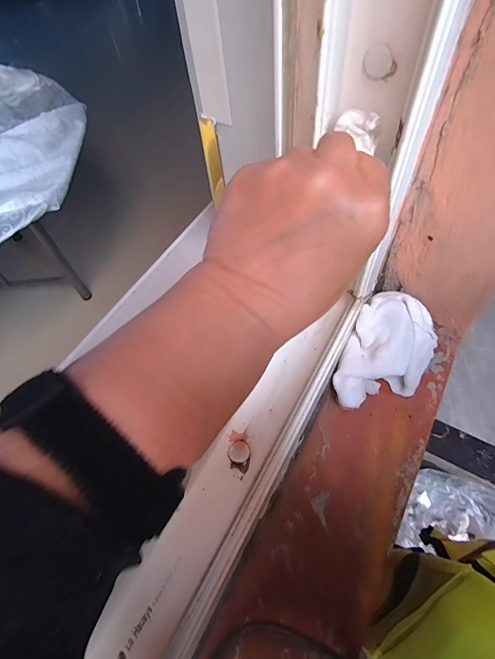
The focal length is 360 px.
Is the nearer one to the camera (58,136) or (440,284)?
(440,284)

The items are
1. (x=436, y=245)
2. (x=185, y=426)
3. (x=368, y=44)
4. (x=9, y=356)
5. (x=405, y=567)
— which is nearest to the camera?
(x=185, y=426)

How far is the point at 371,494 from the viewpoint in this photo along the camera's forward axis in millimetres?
288

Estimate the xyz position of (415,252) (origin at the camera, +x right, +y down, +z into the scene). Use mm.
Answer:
(150, -69, 316)

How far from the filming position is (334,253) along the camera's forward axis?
0.491 feet

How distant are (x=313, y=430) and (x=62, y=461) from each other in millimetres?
242

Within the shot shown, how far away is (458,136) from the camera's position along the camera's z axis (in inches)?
9.12

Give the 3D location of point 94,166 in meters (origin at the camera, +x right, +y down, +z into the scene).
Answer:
(-1.040, -1.113, 2.422)

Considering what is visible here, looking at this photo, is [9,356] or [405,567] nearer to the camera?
[405,567]

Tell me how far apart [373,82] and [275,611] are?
343mm

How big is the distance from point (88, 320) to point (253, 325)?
2133 mm

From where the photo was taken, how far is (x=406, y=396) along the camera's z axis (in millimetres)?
327

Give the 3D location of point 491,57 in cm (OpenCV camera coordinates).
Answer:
(13.4, -14.9, 19.5)

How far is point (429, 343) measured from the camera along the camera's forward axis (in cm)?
32.6

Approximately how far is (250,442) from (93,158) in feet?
8.792

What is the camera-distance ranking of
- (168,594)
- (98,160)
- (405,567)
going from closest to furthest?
(168,594)
(405,567)
(98,160)

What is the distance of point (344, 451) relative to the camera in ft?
1.006

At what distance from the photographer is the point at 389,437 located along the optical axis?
12.25 inches

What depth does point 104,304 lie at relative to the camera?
2.223 metres

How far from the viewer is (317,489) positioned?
0.292 metres

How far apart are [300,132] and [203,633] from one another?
1.142 feet

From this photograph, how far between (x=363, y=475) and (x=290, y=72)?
29.7cm
